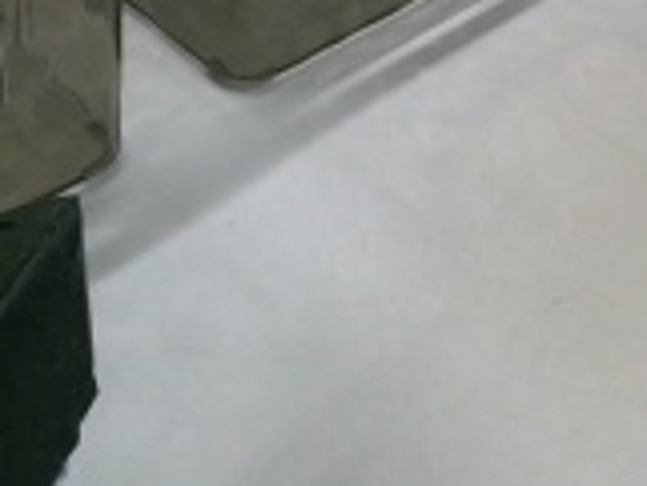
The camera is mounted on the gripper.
farther from lens, the spot at (x=512, y=435) or the spot at (x=142, y=126): The spot at (x=142, y=126).
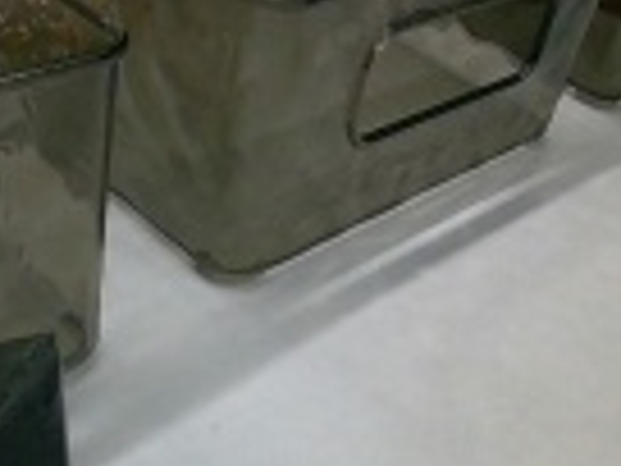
farther from lens, the spot at (x=595, y=153) or the spot at (x=84, y=445): The spot at (x=595, y=153).
